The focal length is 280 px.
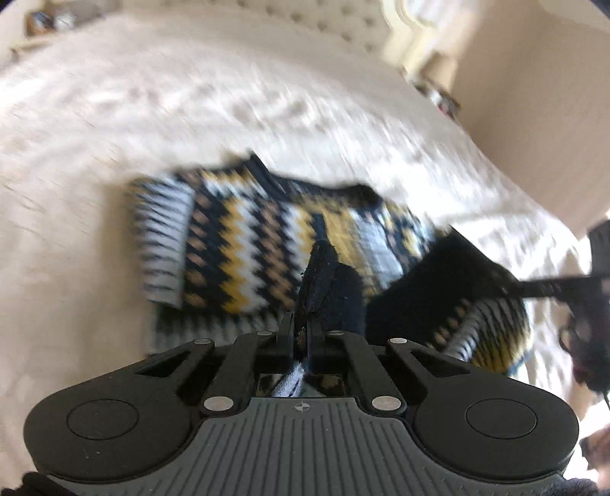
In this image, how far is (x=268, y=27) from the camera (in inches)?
38.46

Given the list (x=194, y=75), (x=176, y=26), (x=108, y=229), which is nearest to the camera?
(x=108, y=229)

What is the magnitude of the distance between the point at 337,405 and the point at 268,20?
60.82 inches

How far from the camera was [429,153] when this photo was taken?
68.8cm

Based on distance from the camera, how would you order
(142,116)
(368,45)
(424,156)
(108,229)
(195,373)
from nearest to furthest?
(195,373)
(108,229)
(142,116)
(424,156)
(368,45)

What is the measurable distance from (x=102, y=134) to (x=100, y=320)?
250mm

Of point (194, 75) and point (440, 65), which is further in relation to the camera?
point (440, 65)

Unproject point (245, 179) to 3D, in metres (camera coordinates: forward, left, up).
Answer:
(0.311, 0.064, 0.084)

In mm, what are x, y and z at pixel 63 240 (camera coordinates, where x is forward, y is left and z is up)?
(181, 206, 11)

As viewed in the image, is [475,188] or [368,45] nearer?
[475,188]

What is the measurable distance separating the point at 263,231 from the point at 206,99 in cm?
32.4

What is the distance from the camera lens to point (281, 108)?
1.658 ft

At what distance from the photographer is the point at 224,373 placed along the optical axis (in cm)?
7.2

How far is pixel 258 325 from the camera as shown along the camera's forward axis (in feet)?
0.694

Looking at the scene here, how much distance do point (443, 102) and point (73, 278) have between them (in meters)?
2.128

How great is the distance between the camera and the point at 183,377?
69 mm

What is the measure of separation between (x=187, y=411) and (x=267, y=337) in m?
0.048

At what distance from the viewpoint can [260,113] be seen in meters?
0.457

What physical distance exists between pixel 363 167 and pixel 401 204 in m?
0.092

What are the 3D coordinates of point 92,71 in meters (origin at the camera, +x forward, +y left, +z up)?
(0.372, 0.435, 0.378)

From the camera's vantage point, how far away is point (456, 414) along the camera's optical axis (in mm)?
51

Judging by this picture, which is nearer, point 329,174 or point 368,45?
point 329,174

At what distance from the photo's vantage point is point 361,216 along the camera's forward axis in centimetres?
34.2
